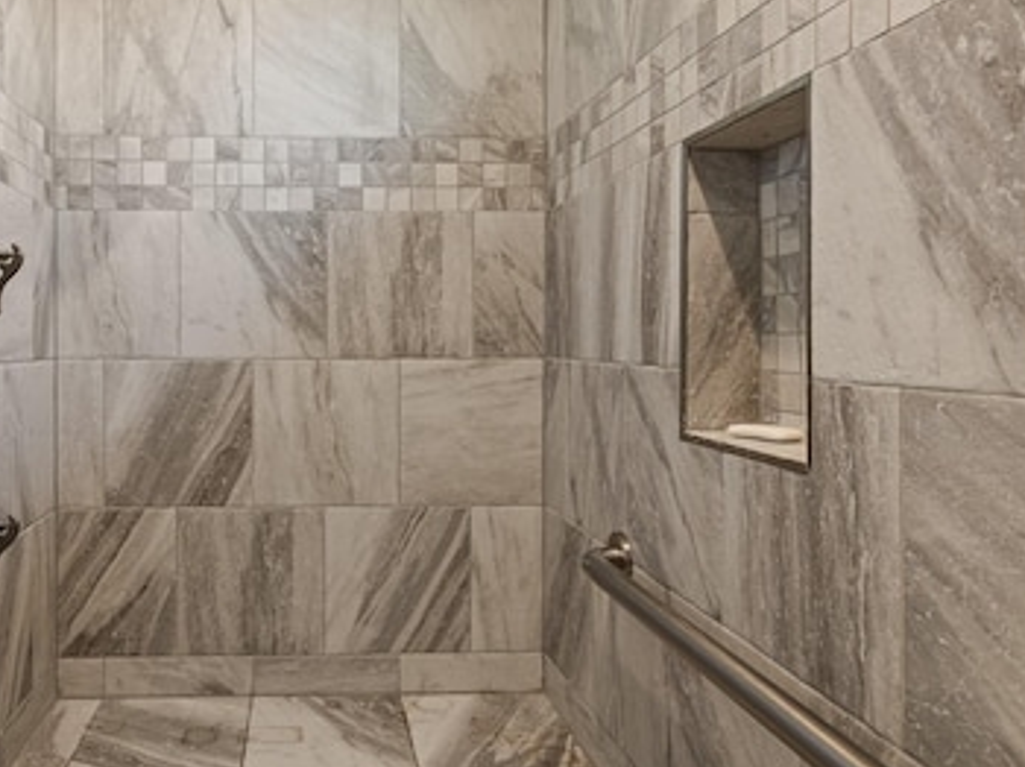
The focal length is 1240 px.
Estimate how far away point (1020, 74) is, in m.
0.837
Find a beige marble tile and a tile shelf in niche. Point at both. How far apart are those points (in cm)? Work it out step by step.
Beige marble tile: pixel (918, 203), depth ≈ 94.8 cm
Tile shelf in niche: pixel (748, 282), depth ≈ 145.0 cm
Gap in the image plane ≈ 5.3 cm
Depth gap = 145.0 - 94.8 = 50.2 cm
Total distance = √(gap in the image plane² + depth gap²) = √(5.3² + 50.2²) = 50.5 cm
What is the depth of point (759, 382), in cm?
144.9
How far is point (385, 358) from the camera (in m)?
2.120
